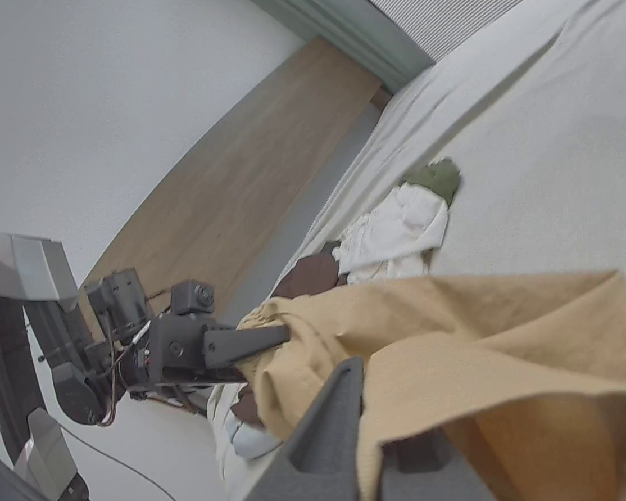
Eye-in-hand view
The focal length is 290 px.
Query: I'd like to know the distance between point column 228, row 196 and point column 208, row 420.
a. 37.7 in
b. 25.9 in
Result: b.
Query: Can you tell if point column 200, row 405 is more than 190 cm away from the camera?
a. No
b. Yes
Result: a.
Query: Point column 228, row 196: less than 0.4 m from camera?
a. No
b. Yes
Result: a.
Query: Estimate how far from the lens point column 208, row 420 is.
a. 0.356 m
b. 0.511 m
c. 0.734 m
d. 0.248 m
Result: c.
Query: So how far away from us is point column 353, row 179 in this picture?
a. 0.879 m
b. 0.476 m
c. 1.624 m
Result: a.
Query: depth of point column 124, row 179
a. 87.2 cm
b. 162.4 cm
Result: a.
